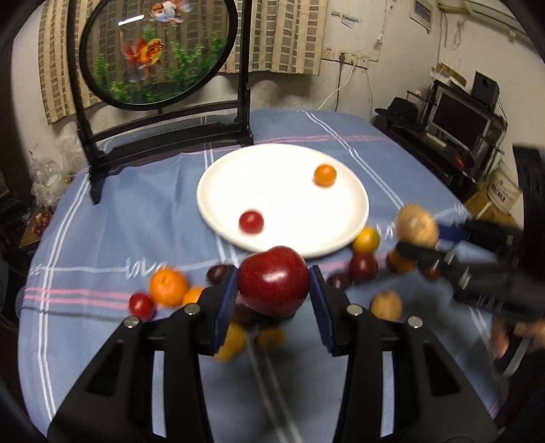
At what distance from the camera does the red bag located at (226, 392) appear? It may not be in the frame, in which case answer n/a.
n/a
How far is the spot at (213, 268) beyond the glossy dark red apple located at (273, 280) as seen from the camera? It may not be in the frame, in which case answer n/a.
approximately 0.113m
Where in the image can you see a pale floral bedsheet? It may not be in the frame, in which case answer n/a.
n/a
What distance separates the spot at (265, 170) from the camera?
approximately 0.373m
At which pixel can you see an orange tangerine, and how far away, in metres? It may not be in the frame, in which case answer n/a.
(169, 287), 0.187m
